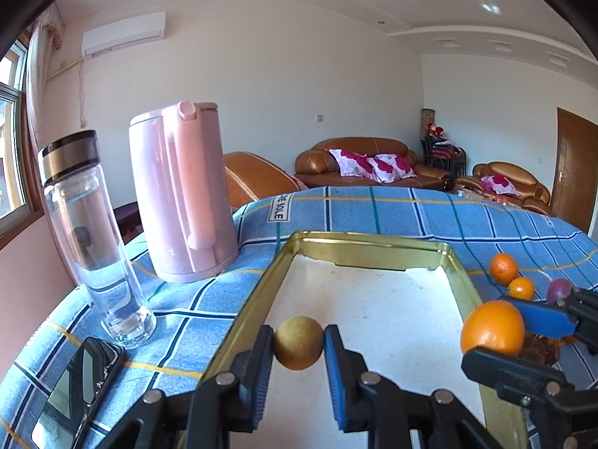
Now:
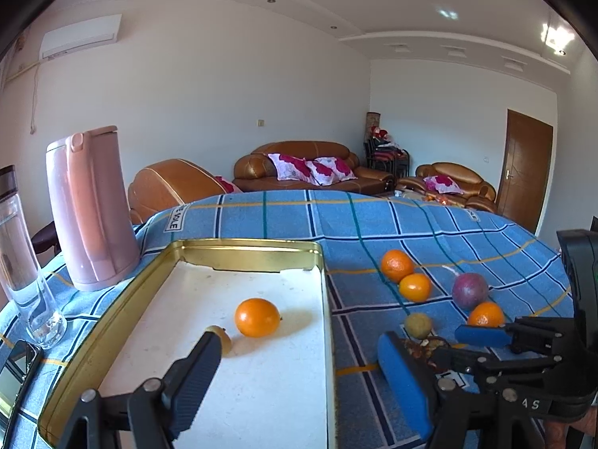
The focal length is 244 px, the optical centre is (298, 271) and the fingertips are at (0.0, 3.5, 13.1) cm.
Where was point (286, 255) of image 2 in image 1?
[412, 253]
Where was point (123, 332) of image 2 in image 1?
[251, 332]
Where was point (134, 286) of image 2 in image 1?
[266, 278]
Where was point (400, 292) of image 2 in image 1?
[509, 294]
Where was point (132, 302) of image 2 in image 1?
[262, 296]
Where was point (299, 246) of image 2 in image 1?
[426, 245]
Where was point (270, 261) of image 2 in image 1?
[396, 258]
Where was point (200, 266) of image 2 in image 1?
[320, 260]
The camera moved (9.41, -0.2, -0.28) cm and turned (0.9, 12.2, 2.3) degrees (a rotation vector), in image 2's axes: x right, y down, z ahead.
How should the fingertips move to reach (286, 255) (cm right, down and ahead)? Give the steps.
In image 1: (412, 253)
Lens distortion: too large to triangulate
Depth ~ 29.8 cm
Right of the camera = (x - centre x) * depth / focal length = (286 - 298) * 29.8 / 244 = -1.5 cm
Down from the camera = (y - centre y) * depth / focal length = (255 - 271) * 29.8 / 244 = -2.0 cm
Offset = (right, down, depth) - fingertips = (-1.5, -2.0, 29.8) - (0.0, 3.5, 13.1) = (-1.5, -5.5, 16.7) cm
If I closed now, would that point be between the fingertips? no
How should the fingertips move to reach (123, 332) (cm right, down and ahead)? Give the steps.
In image 1: (251, 332)
Lens distortion: too large to triangulate
Depth ~ 18.8 cm
Right of the camera ~ -17.2 cm
Down from the camera ~ 6.0 cm
Offset = (right, down, depth) - fingertips = (-17.2, 6.0, 18.8) - (0.0, 3.5, 13.1) = (-17.2, 2.5, 5.7) cm
If I closed now, would that point be between the fingertips? no
